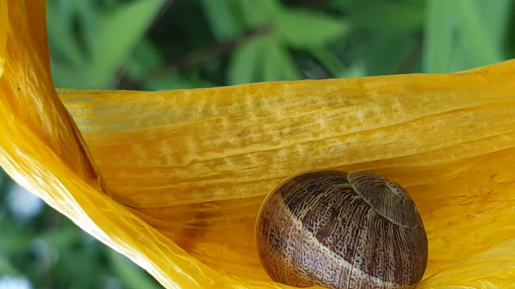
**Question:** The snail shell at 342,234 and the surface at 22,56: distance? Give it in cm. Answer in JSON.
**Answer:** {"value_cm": 5.0}

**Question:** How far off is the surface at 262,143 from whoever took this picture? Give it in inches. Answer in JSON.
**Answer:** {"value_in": 4.1}

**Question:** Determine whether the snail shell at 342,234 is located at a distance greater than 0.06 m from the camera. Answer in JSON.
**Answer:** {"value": true}

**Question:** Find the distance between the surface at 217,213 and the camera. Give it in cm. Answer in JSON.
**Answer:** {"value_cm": 10.9}

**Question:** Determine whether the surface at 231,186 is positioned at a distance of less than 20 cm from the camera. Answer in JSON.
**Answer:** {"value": true}

